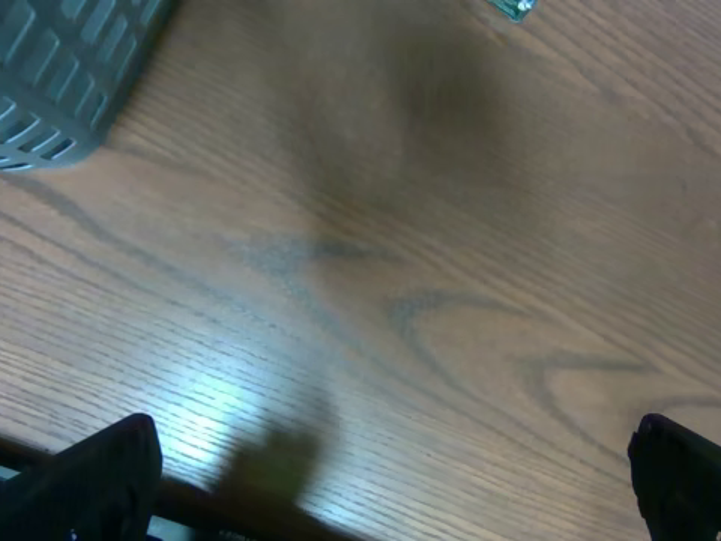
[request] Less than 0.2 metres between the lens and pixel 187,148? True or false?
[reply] false
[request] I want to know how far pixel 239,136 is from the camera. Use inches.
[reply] 13.0 inches
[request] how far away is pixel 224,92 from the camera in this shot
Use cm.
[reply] 33.0 centimetres
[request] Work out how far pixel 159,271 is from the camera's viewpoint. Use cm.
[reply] 32.0 centimetres
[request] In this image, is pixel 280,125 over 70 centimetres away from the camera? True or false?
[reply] false
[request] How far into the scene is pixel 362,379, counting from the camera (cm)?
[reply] 33.6 centimetres
